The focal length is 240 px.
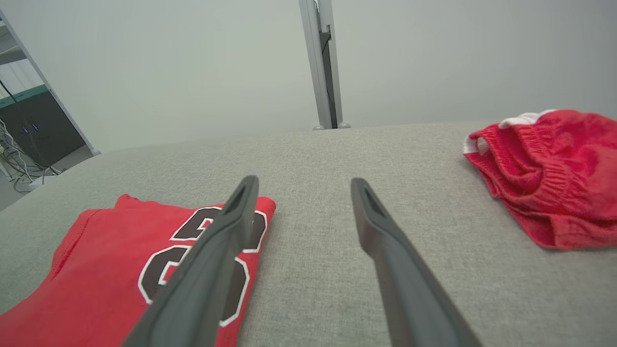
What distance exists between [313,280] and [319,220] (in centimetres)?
5.9

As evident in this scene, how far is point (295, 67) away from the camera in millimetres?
639

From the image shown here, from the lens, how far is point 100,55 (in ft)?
2.394

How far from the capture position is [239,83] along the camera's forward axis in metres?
0.694

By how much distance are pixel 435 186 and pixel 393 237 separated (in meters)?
0.184

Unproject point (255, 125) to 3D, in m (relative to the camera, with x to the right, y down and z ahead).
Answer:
(-0.167, -0.148, 0.760)

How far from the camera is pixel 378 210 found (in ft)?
0.286

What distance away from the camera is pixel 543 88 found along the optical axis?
54.4 cm

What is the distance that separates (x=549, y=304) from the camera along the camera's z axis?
134 mm

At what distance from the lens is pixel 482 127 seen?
1.082 feet

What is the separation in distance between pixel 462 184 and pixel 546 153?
6.7cm

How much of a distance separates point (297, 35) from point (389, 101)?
0.295 metres

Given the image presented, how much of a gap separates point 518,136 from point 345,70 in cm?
48.2

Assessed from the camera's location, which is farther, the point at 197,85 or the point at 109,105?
the point at 109,105

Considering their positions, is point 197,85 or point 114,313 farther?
point 197,85

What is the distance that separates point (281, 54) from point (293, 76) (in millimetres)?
65

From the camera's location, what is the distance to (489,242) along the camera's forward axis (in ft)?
0.567

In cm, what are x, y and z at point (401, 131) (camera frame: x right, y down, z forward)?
(14.2, -6.0, 36.0)

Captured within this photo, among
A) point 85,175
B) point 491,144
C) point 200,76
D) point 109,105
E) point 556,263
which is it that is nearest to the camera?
point 556,263

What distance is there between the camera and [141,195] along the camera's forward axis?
317 millimetres

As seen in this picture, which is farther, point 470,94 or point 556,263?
point 470,94

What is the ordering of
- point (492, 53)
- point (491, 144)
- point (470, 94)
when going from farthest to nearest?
1. point (470, 94)
2. point (492, 53)
3. point (491, 144)

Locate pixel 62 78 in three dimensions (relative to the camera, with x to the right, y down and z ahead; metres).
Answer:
(-0.884, -0.334, 0.809)
